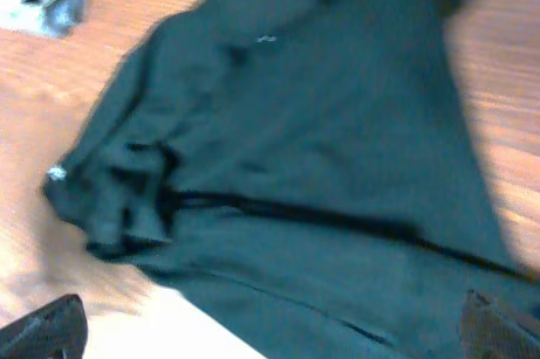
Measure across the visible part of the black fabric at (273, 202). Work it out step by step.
Real span: about 35.6 cm
Endpoints: (102, 259), (470, 137)
Span in pixels = sqrt((470 - 102)^2 + (259 - 137)^2) = 388 px
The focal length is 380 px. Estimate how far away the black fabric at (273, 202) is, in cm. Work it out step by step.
Depth = focal length * real span / span in pixels = 380 * 35.6 / 388 = 34.9 cm
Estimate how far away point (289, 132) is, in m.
0.337
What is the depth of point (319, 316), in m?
0.320
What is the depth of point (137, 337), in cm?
37.8
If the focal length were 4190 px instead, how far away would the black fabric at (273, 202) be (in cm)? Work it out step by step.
Depth = focal length * real span / span in pixels = 4190 * 35.6 / 388 = 384.4 cm
